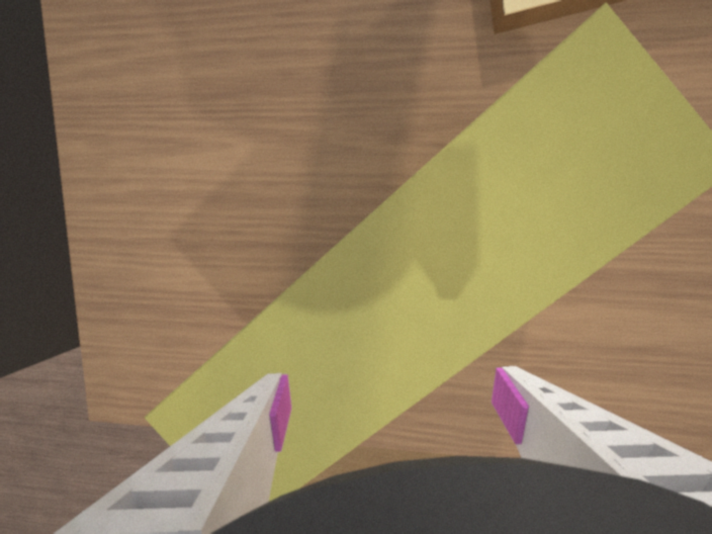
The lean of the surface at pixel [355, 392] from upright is 90 degrees.
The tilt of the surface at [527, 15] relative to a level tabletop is 90 degrees.
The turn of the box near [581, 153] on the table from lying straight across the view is 42 degrees.
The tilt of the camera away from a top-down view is 10 degrees.
